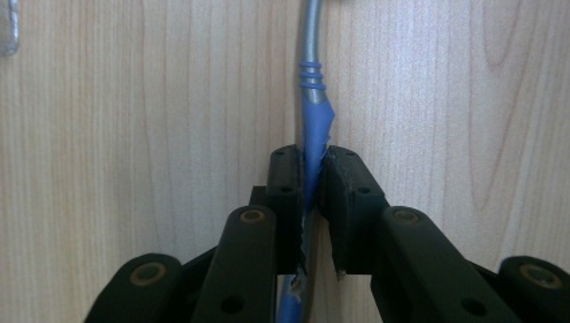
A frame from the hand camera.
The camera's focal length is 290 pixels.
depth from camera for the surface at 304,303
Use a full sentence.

From where the picture was taken, the surface at 304,303 is about 11.1 centimeters away.

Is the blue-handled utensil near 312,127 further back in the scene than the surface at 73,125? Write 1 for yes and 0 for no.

0

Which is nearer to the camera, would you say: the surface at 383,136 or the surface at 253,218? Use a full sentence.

Weighing the surface at 383,136 against the surface at 253,218 for camera distance, the nearer is the surface at 253,218.

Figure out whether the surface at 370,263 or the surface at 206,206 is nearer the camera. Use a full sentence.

Comparing the surface at 206,206 and the surface at 370,263, the smaller distance from the camera belongs to the surface at 370,263.

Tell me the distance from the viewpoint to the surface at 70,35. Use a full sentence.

The z-distance from the camera to the surface at 70,35 is 11.3 centimeters.

